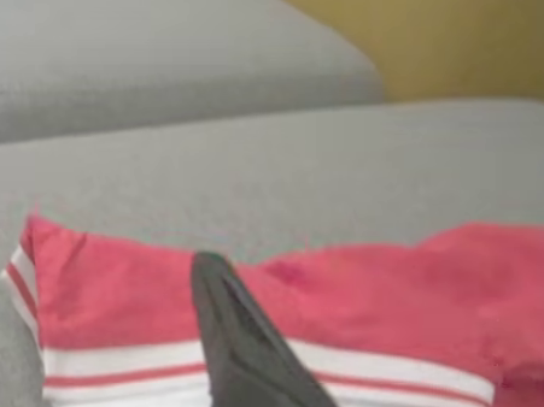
The point at 134,257 has a depth from the camera of 22.1 centimetres.
The point at 243,31 has a depth from the camera of 70.4 centimetres.
The point at 235,101 has a depth from the camera of 63.5 centimetres.
